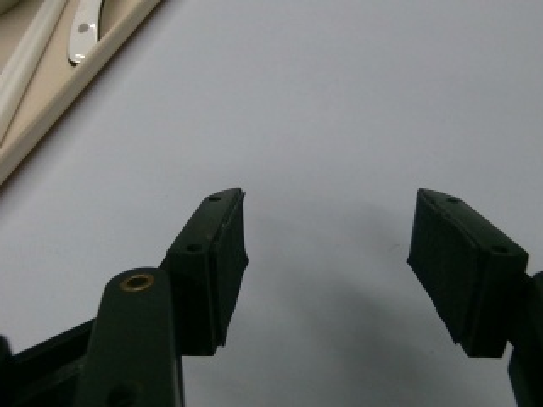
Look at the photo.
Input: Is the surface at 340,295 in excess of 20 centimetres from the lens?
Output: Nope.
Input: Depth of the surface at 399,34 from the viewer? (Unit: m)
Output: Around 0.192 metres.
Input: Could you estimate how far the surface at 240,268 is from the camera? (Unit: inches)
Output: Around 3.9 inches.
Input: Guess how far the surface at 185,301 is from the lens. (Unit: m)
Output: Around 0.076 metres.
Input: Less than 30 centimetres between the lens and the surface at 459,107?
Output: Yep.
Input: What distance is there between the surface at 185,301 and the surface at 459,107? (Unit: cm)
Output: Around 14.9 centimetres.
